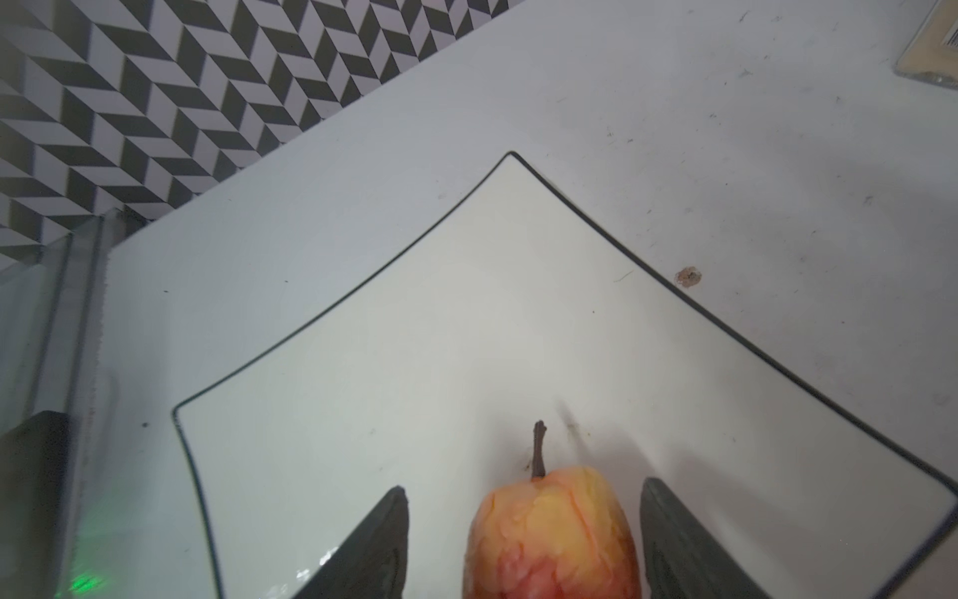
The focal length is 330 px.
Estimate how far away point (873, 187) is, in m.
0.166
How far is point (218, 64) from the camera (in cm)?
29.8
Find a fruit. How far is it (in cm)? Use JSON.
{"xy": [550, 545], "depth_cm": 7.5}
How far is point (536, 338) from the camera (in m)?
0.160
